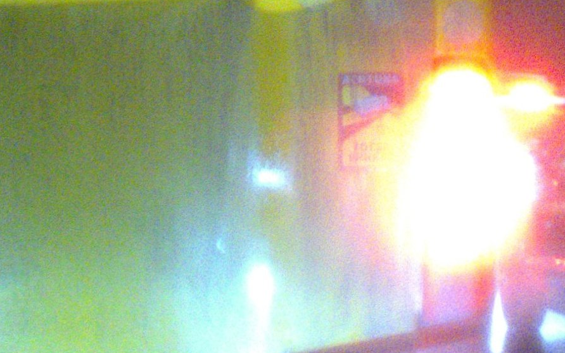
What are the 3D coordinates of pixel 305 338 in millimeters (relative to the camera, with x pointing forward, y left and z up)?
(5410, -57, -399)

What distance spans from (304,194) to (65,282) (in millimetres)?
631

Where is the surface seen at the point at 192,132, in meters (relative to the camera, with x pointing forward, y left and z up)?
(5.39, 0.22, 0.11)

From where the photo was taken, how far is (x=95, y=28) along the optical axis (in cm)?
536

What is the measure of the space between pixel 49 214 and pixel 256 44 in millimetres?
663

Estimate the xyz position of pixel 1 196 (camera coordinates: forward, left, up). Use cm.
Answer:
(533, 69, -5)

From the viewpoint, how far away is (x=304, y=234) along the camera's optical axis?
542 cm

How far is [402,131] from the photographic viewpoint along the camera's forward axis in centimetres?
543

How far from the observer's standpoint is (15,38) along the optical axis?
5.32m

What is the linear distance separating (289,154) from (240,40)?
30cm

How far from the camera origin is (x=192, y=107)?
17.7 feet

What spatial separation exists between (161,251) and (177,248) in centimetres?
4

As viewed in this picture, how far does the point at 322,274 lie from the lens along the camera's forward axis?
5401 millimetres

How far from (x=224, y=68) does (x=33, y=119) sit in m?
0.49

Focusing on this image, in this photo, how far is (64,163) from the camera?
5369mm

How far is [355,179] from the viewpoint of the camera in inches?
213

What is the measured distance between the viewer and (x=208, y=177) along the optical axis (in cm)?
535

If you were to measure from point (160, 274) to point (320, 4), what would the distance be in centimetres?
78
